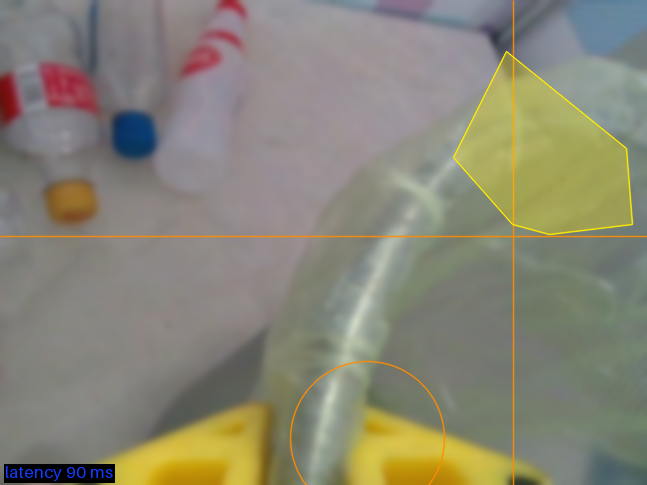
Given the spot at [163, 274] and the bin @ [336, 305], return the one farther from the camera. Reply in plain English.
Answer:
That would be the spot at [163, 274].
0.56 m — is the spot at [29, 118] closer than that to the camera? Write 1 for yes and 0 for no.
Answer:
1
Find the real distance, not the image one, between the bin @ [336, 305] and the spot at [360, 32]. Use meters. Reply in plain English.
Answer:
That's roughly 0.557 m.
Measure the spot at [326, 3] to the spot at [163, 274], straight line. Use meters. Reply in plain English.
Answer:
~0.388 m
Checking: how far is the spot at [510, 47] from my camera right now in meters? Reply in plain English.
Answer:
I'd estimate 0.771 m.
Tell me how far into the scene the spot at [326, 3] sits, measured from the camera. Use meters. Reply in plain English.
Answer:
0.565 m, roughly.
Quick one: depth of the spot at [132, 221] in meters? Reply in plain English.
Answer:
Around 0.354 m.
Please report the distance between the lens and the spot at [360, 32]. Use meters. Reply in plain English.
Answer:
Depth: 0.575 m.
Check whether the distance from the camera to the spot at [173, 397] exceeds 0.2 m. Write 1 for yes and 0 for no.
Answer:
1
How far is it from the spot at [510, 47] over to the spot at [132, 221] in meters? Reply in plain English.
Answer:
Around 0.665 m, point to point.
